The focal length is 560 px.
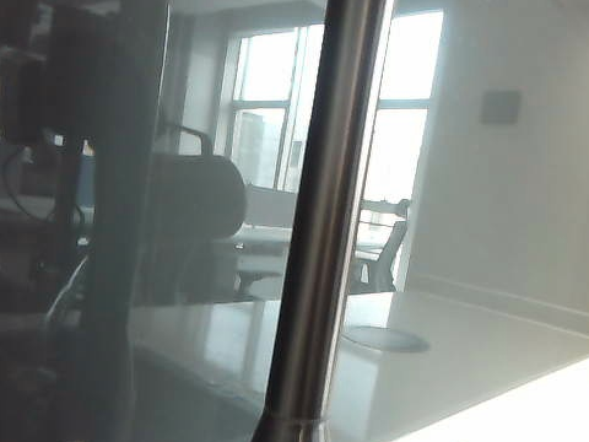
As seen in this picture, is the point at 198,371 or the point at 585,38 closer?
the point at 198,371

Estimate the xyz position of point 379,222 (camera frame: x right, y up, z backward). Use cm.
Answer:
(5.8, -0.1, -37.5)

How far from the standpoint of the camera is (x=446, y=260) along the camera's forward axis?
44.9 cm

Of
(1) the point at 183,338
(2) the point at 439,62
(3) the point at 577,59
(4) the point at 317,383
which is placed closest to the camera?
(4) the point at 317,383

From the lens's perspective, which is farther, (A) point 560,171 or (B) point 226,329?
(A) point 560,171

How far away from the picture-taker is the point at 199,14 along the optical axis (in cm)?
24.8

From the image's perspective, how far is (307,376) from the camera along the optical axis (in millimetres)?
197

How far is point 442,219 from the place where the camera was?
17.16 inches

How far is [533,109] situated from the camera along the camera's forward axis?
0.534 m

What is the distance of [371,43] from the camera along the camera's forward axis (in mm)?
197

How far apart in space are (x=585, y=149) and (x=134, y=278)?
0.605 metres

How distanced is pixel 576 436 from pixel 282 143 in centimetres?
53.5

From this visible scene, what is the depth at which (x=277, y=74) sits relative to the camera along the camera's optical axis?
285 millimetres

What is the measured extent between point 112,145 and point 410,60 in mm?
227

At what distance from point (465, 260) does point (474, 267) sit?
0.76 inches

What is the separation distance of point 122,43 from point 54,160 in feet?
0.175

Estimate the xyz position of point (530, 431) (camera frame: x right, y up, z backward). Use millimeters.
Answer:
(259, -231, -593)

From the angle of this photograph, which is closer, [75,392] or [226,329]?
[75,392]

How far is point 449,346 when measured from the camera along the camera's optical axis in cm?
47.2

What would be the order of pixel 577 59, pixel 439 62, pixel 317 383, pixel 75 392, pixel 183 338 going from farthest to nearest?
pixel 577 59
pixel 439 62
pixel 183 338
pixel 75 392
pixel 317 383

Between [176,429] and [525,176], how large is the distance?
42.3 centimetres

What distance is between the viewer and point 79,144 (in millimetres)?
216

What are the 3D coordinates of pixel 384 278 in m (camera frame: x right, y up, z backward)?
(0.063, -0.040, -0.386)
